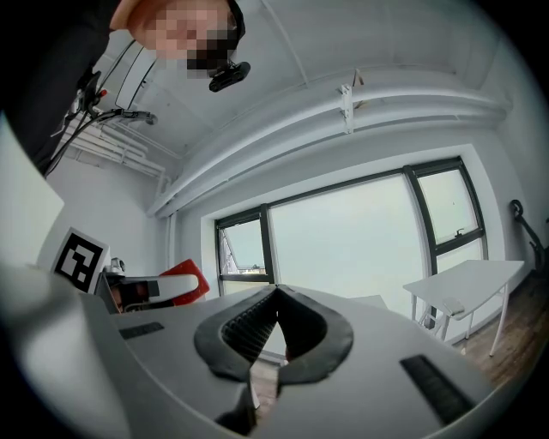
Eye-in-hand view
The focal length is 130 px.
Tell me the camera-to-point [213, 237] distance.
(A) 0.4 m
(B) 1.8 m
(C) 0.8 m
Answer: (B)
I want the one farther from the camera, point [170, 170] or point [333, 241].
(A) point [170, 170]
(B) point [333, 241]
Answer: (A)
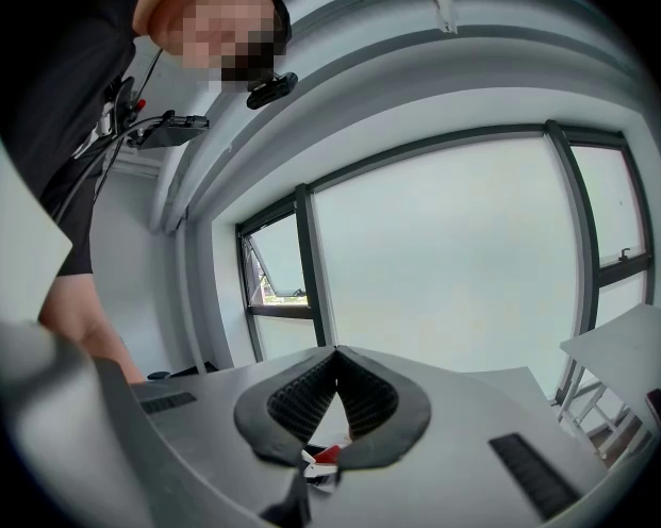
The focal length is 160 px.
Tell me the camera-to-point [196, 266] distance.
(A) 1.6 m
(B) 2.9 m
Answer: (A)
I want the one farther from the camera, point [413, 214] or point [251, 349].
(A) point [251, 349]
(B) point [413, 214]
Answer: (A)
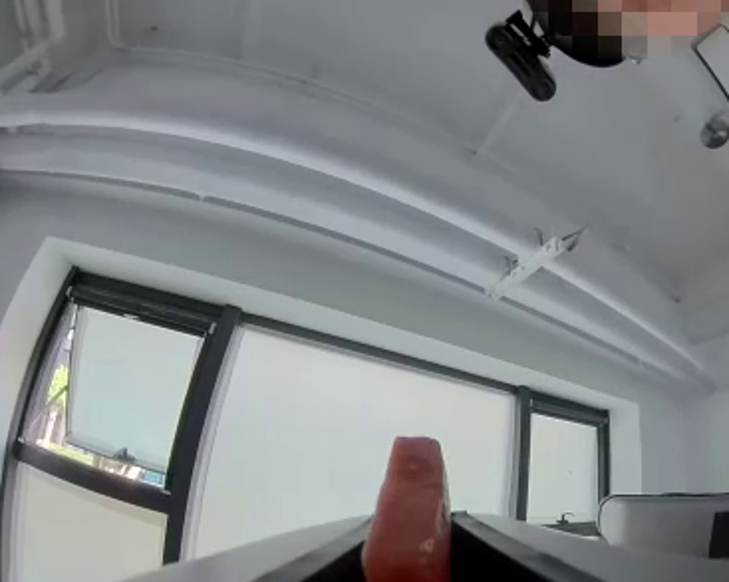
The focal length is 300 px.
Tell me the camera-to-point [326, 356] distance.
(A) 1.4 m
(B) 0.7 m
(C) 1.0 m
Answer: (A)
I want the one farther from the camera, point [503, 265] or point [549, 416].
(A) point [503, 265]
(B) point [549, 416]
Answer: (B)
